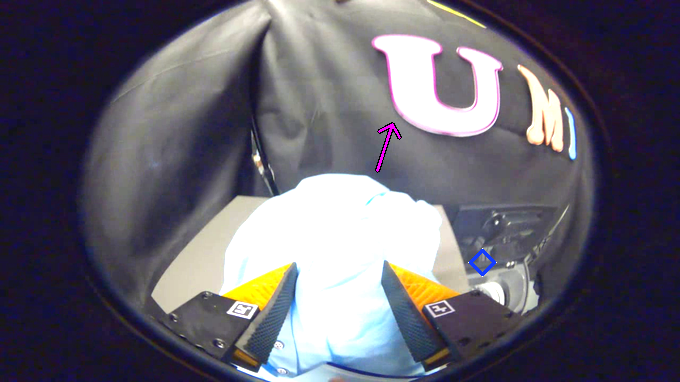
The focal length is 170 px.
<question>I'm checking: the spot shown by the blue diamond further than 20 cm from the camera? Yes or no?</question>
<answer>Yes</answer>
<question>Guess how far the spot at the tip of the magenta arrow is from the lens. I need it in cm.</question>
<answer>35 cm</answer>
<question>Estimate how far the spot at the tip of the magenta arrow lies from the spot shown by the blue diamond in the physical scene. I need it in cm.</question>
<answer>45 cm</answer>
